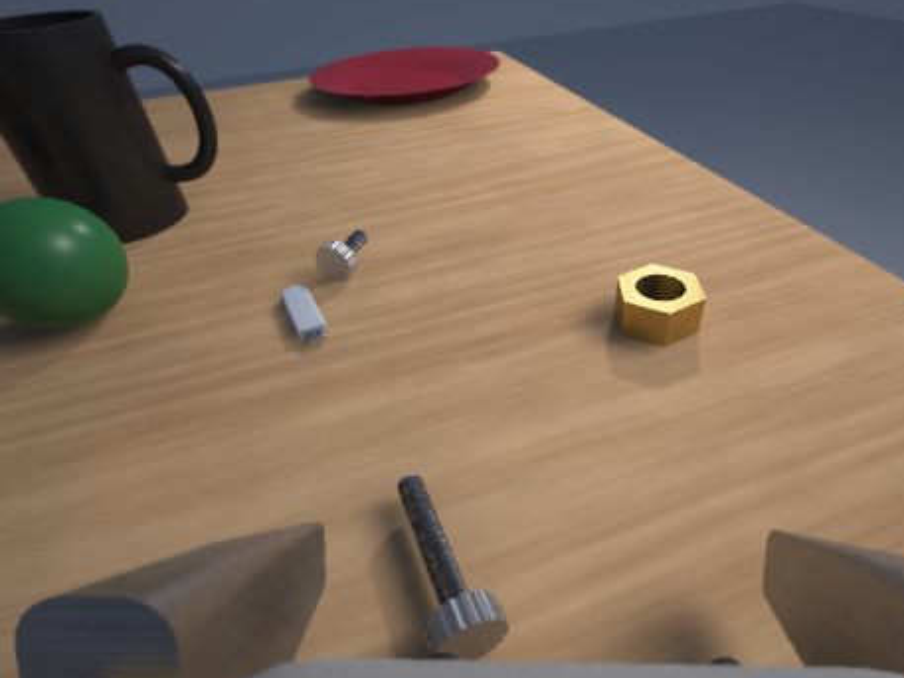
Q1. Tell me whether the jaws would still fall short of the bolt located at 341,255 once pushed 7 inches along their axis.
A1. no

Q2. What's the distance from the claw tips to the surface at 12,621 in inches? Round it.
A2. 6

Q3. Sideways move to line up with the nut, please. Answer in inches. Round it.
A3. right 2

Q4. What planar nudge makes the fingers point straight at the plug in inches? Round it.
A4. left 4, up 2

Q5. Is the ball sitting left or right of the fingertips?
A5. left

Q6. The gripper must shift which way to line up with the bolt located at 341,255, left or right?
A6. left

Q7. Compute the left/right, up/down and forward/back components of the move to the mug, in the hand frame. Answer in inches. Round it.
A7. left 9, up 6, forward 7

